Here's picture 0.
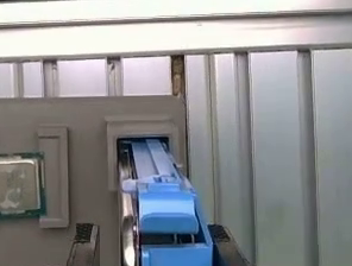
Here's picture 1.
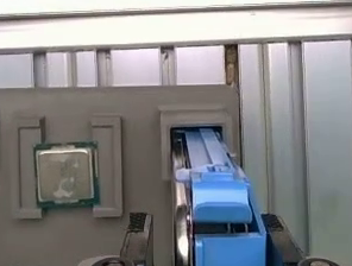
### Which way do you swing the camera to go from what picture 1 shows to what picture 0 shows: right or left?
right

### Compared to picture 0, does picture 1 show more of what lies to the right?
no

